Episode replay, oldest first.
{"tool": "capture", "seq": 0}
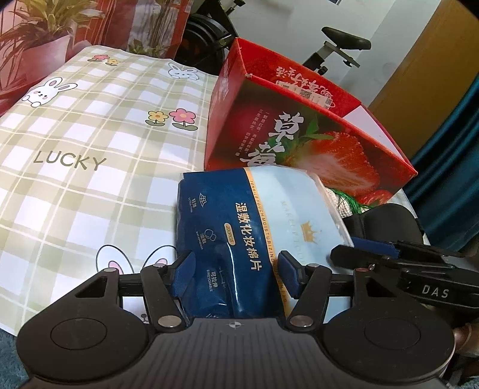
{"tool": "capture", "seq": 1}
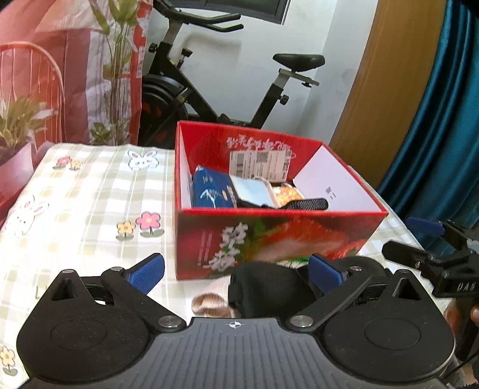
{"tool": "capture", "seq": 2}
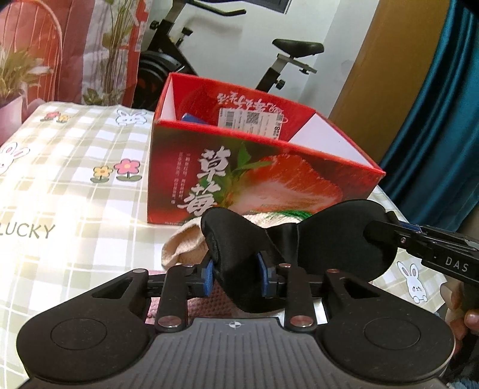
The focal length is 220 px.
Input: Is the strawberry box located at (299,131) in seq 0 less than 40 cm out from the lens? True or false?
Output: True
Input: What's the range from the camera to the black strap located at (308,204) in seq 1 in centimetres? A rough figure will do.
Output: 35 cm
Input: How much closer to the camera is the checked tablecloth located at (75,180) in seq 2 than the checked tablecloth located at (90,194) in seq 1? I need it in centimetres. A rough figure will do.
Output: 10 cm
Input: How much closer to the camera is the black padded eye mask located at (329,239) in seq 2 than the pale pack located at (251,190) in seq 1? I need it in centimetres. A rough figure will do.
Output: 21 cm
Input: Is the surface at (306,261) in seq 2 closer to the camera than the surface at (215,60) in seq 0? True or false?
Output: True
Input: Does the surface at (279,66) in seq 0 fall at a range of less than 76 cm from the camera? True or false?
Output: True
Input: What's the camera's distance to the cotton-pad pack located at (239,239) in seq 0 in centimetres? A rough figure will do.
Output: 16 cm
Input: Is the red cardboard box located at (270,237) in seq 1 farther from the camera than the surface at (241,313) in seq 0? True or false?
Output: True
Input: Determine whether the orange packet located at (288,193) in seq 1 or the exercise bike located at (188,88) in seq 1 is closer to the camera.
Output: The orange packet
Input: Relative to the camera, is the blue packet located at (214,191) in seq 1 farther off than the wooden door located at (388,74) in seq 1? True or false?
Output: False
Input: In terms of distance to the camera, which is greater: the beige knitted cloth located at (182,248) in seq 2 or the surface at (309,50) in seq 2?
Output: The surface at (309,50) in seq 2
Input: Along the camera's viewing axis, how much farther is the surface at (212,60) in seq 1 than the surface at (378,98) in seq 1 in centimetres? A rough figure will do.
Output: 47 cm
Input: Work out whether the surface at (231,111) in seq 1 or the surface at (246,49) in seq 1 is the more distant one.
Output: The surface at (231,111) in seq 1
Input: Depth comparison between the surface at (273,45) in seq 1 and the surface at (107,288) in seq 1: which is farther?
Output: The surface at (273,45) in seq 1
